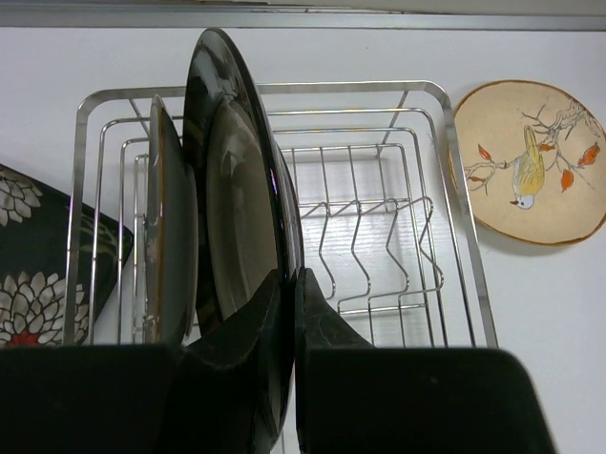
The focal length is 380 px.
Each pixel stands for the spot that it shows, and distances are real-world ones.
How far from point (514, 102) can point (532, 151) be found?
62mm

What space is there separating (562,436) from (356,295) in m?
0.24

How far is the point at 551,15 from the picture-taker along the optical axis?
0.51 metres

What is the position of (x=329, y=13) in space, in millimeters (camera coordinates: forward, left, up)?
(477, -34, 271)

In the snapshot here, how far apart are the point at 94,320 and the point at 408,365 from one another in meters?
0.37

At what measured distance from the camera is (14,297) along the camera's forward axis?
0.35m

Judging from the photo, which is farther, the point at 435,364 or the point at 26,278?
the point at 26,278

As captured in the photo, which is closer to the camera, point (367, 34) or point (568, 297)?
point (568, 297)

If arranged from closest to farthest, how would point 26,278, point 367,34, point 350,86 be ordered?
point 350,86 < point 26,278 < point 367,34

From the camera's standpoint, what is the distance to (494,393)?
0.03 metres

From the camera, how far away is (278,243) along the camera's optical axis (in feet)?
0.42

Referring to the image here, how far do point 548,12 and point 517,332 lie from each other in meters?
0.44

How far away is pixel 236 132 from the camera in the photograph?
207mm

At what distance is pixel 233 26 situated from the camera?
0.46 metres

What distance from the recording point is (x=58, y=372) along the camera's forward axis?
0.03 meters

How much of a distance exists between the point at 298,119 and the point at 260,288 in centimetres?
34.4

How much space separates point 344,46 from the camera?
1.509 ft

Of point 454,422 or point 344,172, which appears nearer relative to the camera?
point 454,422

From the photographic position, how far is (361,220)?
0.41 metres

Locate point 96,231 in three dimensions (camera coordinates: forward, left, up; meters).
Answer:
(0.346, 0.190, -0.004)

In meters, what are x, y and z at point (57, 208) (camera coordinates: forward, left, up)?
(0.366, 0.239, 0.018)

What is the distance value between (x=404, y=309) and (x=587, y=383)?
0.667 ft

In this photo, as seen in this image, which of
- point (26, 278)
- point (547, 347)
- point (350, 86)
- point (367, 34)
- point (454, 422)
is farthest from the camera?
point (367, 34)
